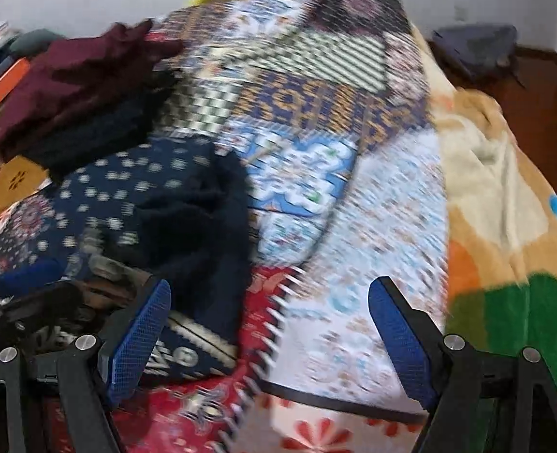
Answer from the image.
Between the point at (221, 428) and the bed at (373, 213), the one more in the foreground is the point at (221, 428).
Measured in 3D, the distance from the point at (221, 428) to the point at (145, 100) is 410 mm.
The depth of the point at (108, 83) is 297 mm.
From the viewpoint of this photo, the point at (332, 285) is 179 mm away.
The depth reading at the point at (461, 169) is 229 mm.
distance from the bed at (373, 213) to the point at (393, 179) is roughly 42 mm
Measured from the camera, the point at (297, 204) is 294 mm away.
